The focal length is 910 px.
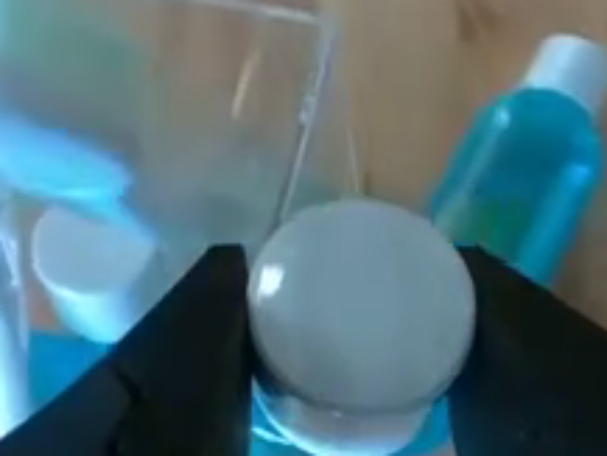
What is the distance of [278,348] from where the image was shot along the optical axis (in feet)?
0.28

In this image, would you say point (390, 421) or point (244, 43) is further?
point (244, 43)

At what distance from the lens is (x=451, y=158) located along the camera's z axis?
0.882ft

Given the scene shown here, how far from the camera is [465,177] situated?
24.6cm

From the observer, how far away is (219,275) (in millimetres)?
97

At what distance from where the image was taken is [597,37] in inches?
11.02

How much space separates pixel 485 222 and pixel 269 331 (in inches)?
6.28

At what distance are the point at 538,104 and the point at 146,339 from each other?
18.8 cm

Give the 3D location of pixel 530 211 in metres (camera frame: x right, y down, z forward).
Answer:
(0.058, -0.005, 0.238)

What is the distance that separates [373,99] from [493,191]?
5.8 centimetres

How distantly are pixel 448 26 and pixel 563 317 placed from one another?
216 millimetres

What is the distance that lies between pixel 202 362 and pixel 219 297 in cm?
1.5

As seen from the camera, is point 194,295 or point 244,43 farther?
point 244,43

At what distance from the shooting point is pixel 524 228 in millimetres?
236

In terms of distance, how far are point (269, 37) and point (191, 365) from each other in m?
0.23

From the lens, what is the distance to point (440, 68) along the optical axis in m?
0.28

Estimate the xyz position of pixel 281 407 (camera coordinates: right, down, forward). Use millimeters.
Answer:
(-2, 18, 91)

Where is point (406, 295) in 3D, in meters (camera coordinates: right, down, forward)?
(0.010, 0.006, 0.088)

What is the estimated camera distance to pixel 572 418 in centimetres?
7.0

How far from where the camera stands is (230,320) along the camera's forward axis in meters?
0.09
